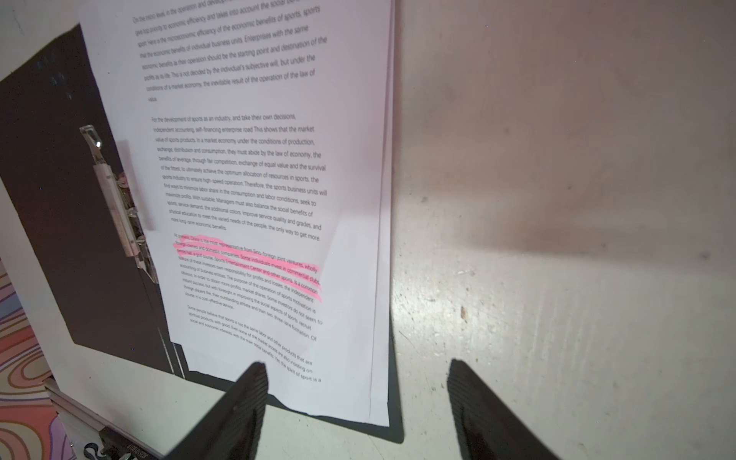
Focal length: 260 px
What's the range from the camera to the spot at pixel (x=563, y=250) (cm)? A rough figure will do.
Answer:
~12 cm
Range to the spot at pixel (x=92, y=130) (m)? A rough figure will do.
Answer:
~0.20 m
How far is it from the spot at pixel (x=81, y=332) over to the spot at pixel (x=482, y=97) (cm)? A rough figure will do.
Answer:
~55 cm
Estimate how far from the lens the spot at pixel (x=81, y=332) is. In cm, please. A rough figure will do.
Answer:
~36 cm
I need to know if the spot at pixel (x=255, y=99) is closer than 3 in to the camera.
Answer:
no
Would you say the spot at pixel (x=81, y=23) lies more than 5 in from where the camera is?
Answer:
yes
